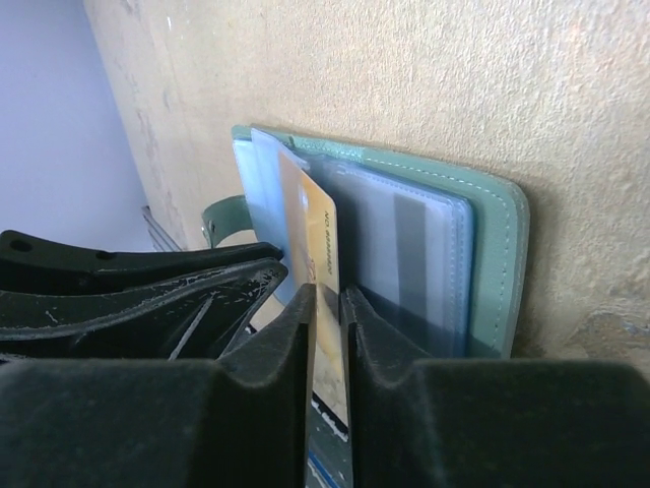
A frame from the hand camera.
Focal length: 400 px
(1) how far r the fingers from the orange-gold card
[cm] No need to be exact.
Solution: roughly 3 centimeters
